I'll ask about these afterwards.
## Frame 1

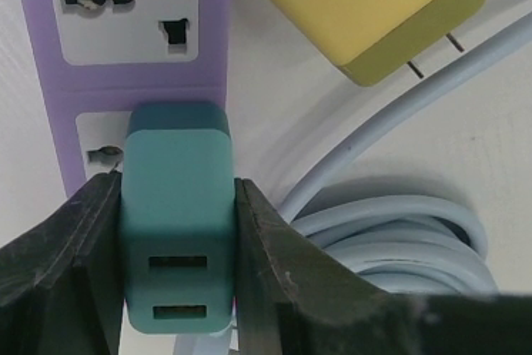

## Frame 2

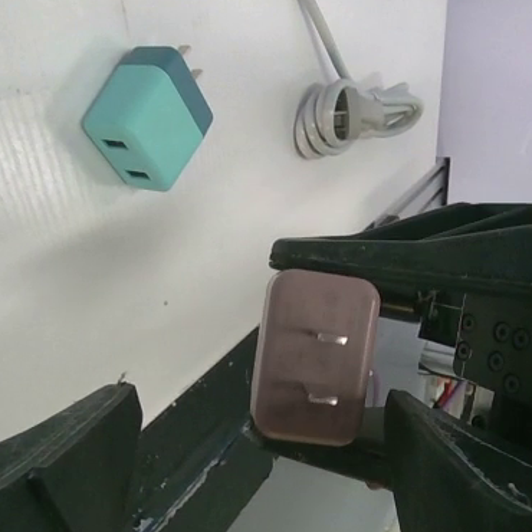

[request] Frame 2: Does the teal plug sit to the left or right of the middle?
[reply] left
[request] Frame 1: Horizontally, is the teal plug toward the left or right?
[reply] left
